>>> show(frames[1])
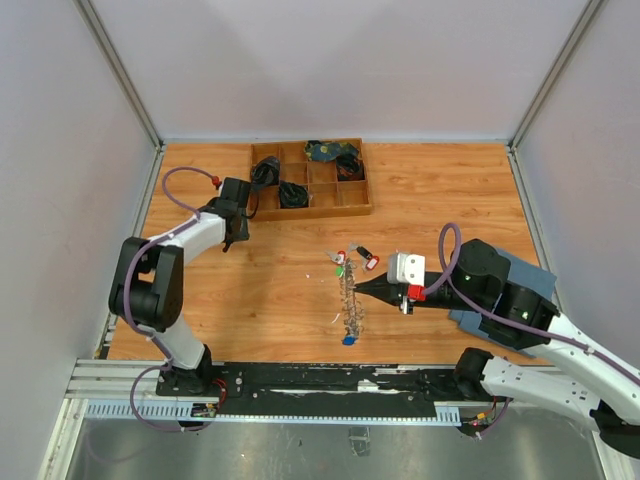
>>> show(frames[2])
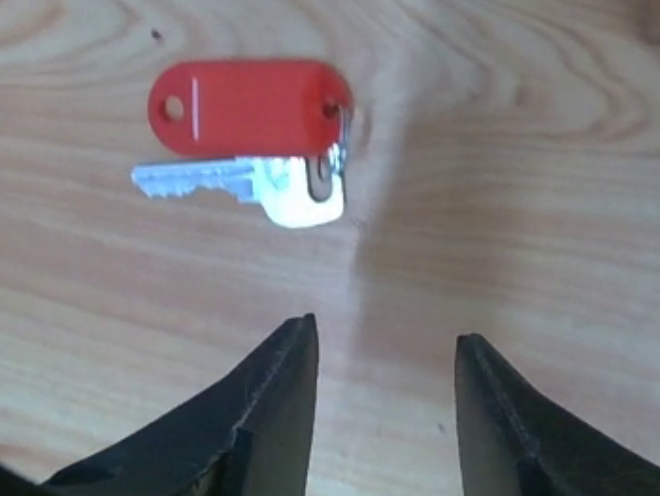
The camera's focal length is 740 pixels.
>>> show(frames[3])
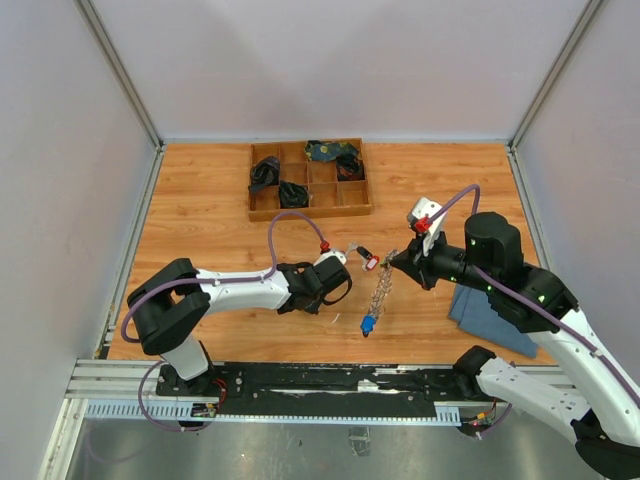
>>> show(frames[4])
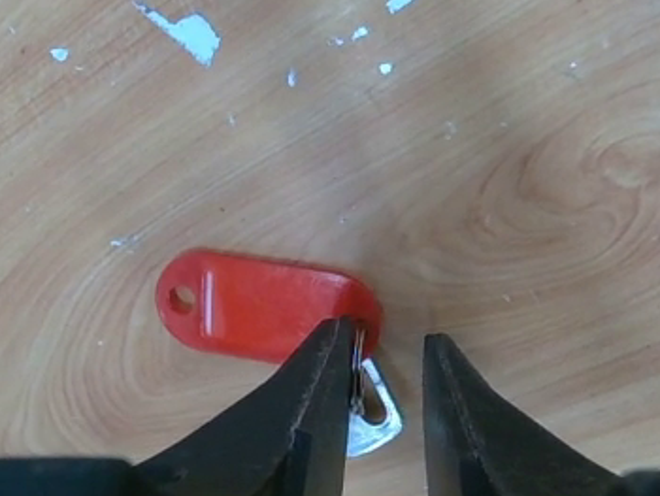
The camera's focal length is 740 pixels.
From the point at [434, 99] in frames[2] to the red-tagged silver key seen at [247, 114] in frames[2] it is 43mm.
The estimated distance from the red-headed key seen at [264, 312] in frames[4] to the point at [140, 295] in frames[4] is 30mm.
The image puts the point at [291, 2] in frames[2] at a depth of 170mm.
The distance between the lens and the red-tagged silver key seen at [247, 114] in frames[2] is 174mm.
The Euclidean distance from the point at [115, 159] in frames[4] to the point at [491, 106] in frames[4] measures 77mm.
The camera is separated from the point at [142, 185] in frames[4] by 156mm.
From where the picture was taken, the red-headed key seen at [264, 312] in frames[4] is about 156mm away.
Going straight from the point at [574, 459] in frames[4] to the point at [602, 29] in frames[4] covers 75mm.
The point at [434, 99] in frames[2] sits 167mm from the camera.
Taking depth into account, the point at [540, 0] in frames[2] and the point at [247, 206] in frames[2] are 83mm apart.
